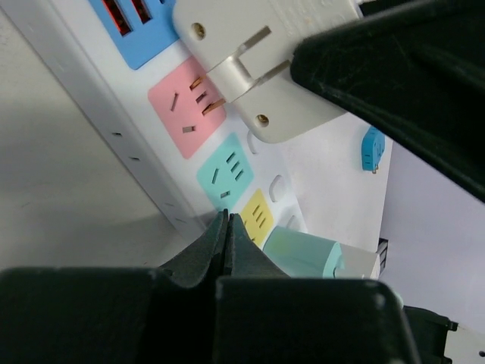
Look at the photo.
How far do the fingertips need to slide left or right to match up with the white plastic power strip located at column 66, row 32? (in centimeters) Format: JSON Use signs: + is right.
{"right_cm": -4.8}
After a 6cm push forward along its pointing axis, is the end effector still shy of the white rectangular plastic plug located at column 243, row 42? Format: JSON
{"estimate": false}
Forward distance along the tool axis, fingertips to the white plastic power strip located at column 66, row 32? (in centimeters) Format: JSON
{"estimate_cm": 1.0}
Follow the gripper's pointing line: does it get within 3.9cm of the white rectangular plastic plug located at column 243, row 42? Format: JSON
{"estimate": false}
